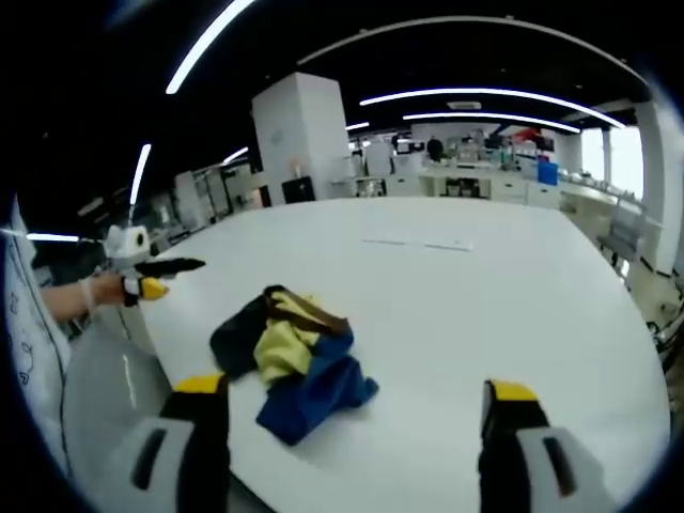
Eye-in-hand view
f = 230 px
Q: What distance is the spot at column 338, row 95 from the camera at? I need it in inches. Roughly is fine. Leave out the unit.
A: 116
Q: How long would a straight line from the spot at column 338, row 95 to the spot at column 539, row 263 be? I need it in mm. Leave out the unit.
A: 4077
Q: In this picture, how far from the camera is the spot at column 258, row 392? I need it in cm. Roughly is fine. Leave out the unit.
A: 24
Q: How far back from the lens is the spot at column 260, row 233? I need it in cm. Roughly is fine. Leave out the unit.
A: 92
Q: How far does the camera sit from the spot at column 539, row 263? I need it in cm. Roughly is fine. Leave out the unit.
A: 35
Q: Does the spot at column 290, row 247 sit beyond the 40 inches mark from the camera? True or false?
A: False
